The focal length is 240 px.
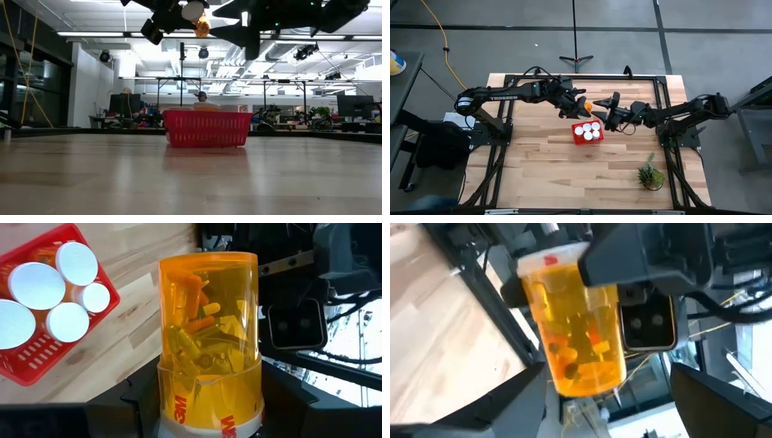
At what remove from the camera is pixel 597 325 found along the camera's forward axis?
4.49 inches

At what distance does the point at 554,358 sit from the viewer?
0.12 m

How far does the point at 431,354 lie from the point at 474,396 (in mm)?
107

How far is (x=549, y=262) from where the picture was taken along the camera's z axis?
0.11 m

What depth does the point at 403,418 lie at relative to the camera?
0.981 feet

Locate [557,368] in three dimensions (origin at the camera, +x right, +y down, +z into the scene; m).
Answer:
(-0.011, 0.019, 0.121)

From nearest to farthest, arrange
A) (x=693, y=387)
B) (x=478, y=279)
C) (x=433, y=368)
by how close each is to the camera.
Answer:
1. (x=693, y=387)
2. (x=433, y=368)
3. (x=478, y=279)

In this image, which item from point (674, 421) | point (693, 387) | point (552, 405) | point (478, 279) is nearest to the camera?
point (693, 387)

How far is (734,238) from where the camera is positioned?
0.439ft

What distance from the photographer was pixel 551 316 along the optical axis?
0.11m

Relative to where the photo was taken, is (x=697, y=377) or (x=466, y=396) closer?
(x=697, y=377)

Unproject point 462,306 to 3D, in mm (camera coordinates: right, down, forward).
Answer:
(-240, -48, 501)

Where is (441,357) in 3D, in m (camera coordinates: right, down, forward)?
(-0.222, 0.042, 0.394)

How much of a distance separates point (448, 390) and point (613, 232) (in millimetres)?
381

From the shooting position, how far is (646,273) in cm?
11.3

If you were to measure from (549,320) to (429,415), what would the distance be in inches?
12.36

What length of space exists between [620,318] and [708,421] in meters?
0.13

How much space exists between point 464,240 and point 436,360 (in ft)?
0.84

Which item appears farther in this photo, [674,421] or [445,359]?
[674,421]

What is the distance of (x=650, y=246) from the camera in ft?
0.38

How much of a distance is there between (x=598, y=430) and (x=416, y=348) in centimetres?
424.6

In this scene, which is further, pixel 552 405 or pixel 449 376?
pixel 552 405

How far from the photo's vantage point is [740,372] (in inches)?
149.53
